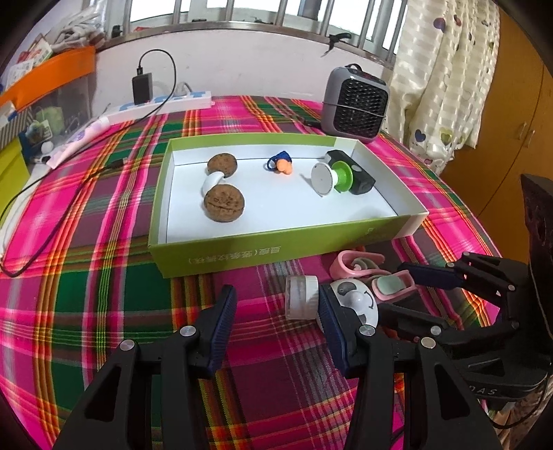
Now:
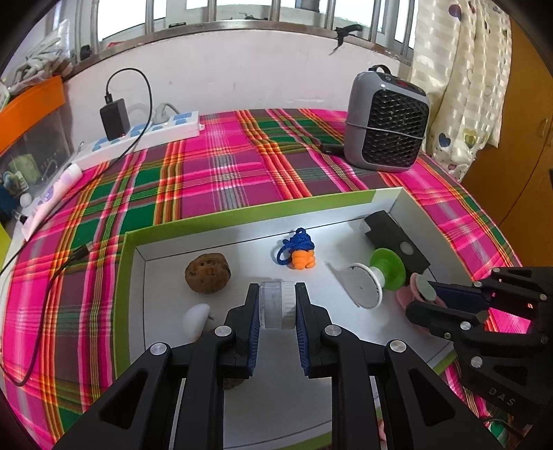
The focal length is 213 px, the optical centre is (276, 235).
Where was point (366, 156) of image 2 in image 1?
[336, 126]
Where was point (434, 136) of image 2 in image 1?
[411, 132]
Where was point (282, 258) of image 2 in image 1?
[270, 166]
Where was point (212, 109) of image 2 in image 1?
[220, 93]
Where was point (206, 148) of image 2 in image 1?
[217, 115]
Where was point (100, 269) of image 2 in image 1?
[134, 172]
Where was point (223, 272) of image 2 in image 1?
[233, 162]
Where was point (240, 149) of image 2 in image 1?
[243, 117]
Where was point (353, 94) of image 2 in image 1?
[328, 83]
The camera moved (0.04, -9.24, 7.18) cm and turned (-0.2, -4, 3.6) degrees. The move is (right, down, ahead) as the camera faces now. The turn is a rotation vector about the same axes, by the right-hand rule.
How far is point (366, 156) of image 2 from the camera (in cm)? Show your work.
In image 1: (336, 126)
Lens distortion: too large to triangulate
Estimated depth ~ 23.1 cm
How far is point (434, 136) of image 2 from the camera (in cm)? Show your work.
In image 1: (411, 132)
Lens distortion: too large to triangulate
Estimated depth ~ 50.0 cm
